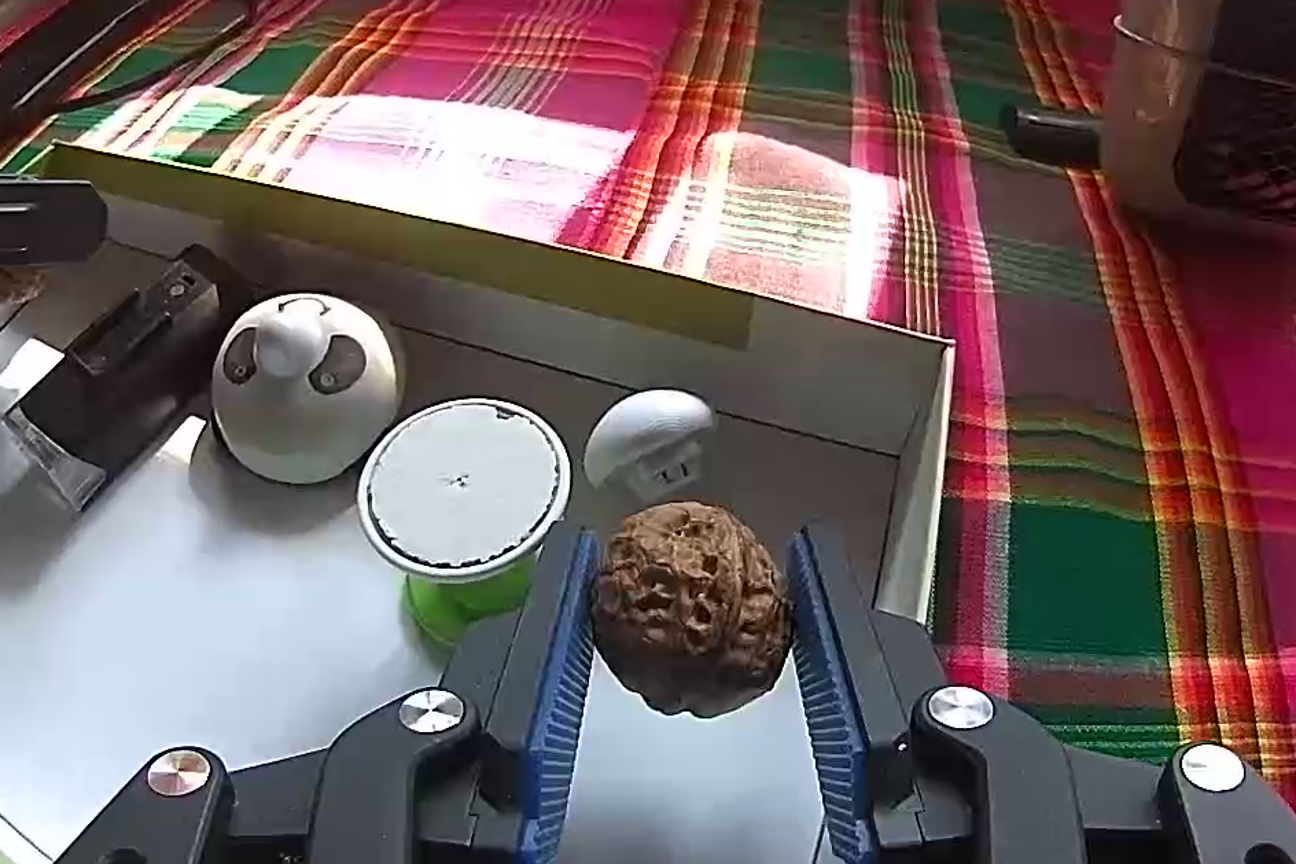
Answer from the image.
Taking depth into account, what's the distance between the black rectangular gadget at (121, 372) and the black grille at (1274, 22) (m)? No need to be exact.

0.30 m

What width must the gripper clear to close on the small white mushroom-shaped plug light (m)? No need to be exact.

0.02 m

The black rectangular gadget or the black grille: which one is nearer the camera?

the black rectangular gadget

How far off is the small white mushroom-shaped plug light from whoever took this picture (m)? No need to be exact.

0.15 m

